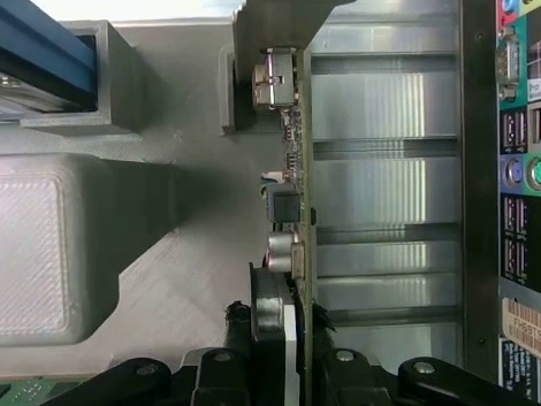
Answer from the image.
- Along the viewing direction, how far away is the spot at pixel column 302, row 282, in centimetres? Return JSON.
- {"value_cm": 13.0}
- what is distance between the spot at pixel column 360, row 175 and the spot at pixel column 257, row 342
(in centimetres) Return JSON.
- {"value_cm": 11.7}
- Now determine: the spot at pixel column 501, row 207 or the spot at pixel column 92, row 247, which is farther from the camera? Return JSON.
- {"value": "spot at pixel column 501, row 207"}
